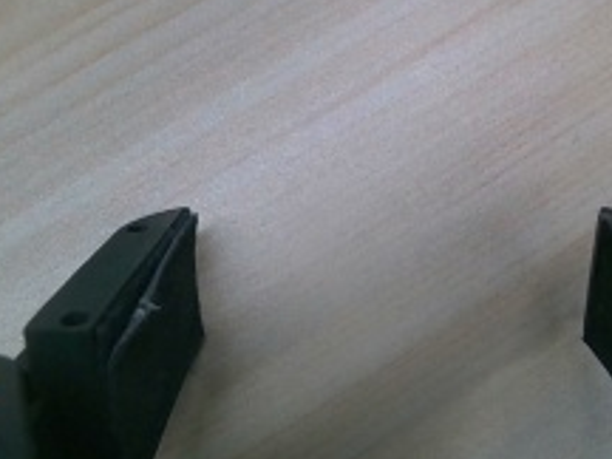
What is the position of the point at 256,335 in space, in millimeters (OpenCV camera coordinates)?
(-8, 18, 106)

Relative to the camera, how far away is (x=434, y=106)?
11.5 cm

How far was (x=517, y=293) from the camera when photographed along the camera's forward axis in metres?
0.110

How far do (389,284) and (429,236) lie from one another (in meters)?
0.011

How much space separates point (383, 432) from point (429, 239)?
0.034m

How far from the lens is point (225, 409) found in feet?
0.343

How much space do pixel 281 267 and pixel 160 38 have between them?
4.8 centimetres

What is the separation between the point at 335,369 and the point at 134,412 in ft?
0.144

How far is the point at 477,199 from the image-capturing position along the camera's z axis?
0.112m

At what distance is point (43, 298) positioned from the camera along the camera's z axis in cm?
10.6

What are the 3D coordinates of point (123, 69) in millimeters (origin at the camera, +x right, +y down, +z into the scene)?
(-33, -29, 113)

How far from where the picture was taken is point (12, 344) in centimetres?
10.5

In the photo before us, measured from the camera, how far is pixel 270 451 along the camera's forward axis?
10.4 cm

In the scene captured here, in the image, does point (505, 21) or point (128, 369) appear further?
point (505, 21)

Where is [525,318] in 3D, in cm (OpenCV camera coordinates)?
(3.9, 1.6, 10.9)

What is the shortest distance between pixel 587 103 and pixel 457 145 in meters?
0.028

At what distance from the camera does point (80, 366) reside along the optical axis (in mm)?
63

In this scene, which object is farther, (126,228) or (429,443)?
(429,443)

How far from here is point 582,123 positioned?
0.115 meters

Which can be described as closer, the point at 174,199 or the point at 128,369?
the point at 128,369

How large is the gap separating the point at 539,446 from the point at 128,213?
3.23 inches
